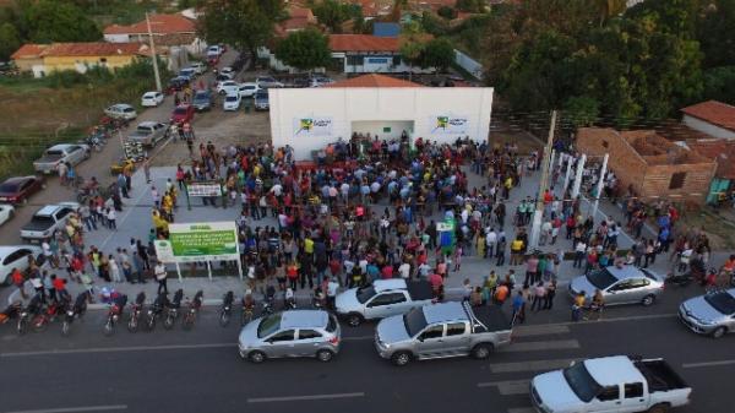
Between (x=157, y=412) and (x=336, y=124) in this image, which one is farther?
(x=336, y=124)

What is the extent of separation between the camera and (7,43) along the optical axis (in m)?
63.0

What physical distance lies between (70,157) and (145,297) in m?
15.6

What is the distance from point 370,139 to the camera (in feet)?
91.5

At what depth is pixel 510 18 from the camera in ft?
126

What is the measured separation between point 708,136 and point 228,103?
31218 mm

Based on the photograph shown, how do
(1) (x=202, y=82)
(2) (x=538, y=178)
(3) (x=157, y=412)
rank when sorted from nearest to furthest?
(3) (x=157, y=412) → (2) (x=538, y=178) → (1) (x=202, y=82)

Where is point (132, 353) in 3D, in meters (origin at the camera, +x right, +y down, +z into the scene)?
(-6.25, 3.92, 13.73)

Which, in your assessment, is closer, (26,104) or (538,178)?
(538,178)

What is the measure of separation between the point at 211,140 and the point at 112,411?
22358 millimetres

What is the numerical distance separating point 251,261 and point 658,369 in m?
12.0

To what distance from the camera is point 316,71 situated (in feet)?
179

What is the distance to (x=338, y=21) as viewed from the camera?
2788 inches

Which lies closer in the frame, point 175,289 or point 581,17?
point 175,289

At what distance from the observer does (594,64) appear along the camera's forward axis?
30828 millimetres

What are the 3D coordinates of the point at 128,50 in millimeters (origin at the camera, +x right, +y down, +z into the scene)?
(-24326, -15803, 52344)

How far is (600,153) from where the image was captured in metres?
26.2

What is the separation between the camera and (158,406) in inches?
471

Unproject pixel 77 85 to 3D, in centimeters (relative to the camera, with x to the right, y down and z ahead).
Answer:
(-2637, -1104, 4691)

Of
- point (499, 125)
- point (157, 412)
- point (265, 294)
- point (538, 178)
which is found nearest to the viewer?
point (157, 412)

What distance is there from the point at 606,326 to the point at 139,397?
12643 mm

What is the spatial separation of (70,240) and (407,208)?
1224 cm

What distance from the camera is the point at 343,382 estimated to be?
12758 mm
